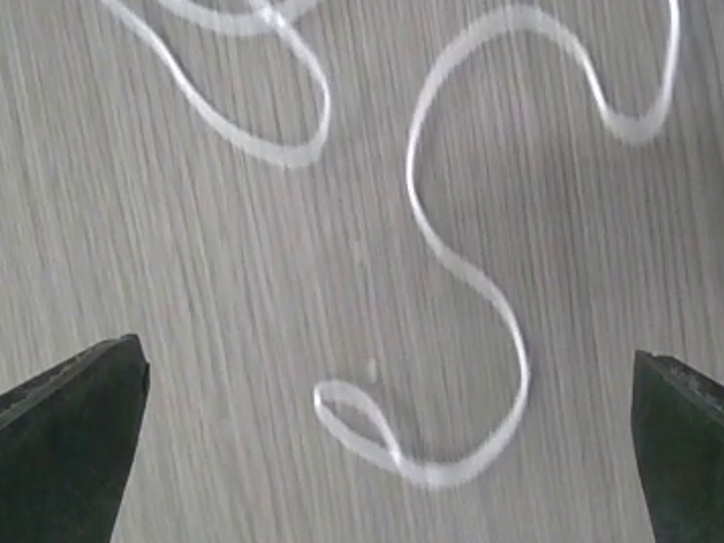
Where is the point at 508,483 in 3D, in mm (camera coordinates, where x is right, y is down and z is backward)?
(42, 60, -248)

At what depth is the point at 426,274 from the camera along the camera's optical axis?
24.4 cm

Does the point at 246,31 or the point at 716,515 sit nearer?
the point at 716,515

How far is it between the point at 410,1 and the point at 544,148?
0.174 ft

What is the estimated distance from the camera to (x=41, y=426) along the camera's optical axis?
0.368ft

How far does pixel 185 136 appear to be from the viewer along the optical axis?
0.26 meters

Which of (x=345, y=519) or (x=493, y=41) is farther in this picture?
(x=345, y=519)

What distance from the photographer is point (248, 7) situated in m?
0.24

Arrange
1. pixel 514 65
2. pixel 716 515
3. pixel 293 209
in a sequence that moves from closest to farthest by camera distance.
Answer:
pixel 716 515
pixel 514 65
pixel 293 209

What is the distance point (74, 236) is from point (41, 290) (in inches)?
0.84

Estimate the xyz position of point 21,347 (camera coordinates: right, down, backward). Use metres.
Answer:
(-0.107, 0.024, -0.281)

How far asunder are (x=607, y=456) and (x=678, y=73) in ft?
0.34

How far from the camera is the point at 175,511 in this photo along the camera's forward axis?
27.7cm

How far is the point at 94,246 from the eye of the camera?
0.881 feet

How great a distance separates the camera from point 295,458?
0.864ft

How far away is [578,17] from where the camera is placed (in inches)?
8.76

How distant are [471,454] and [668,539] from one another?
123 mm

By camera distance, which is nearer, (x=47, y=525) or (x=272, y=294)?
(x=47, y=525)

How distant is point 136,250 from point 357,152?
7.4cm

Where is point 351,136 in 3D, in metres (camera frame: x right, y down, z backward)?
(-0.003, -0.037, -0.243)

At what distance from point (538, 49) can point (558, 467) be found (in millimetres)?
114

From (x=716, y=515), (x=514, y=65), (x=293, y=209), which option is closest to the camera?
(x=716, y=515)

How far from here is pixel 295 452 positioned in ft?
0.86
